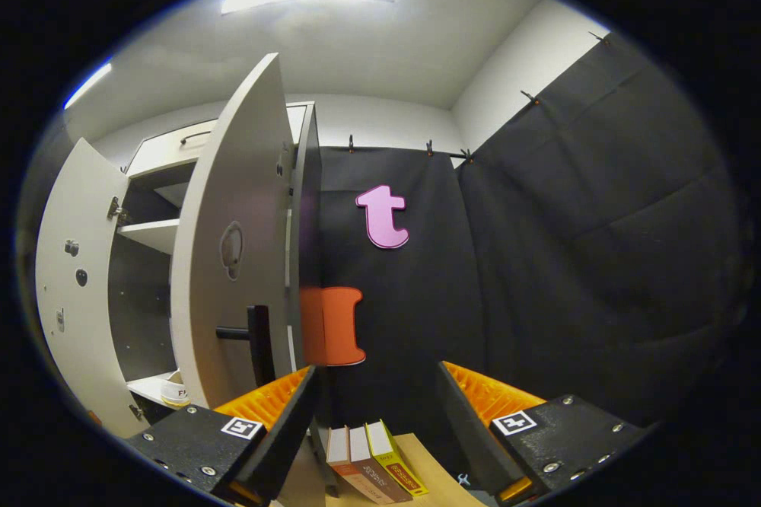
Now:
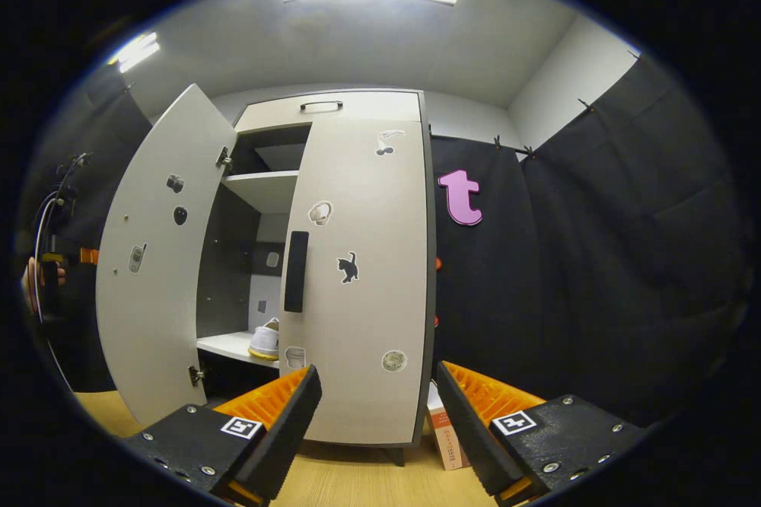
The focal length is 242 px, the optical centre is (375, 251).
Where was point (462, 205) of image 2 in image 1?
[384, 225]
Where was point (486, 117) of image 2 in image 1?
[425, 121]
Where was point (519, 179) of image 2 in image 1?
[453, 189]
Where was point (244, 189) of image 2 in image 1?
[144, 237]
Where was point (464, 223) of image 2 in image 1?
[386, 246]
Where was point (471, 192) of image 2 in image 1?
[395, 210]
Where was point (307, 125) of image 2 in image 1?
[193, 162]
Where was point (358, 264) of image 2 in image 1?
hidden
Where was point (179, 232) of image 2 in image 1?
[84, 292]
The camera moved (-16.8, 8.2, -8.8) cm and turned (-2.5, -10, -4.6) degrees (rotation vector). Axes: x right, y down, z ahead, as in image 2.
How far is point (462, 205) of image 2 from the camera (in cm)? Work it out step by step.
Match in image 1: (384, 225)
Lens distortion: too large to triangulate
Estimated depth ≈ 92.5 cm
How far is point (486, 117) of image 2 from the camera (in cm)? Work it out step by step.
Match in image 1: (425, 121)
Lens distortion: too large to triangulate
Estimated depth ≈ 151.7 cm
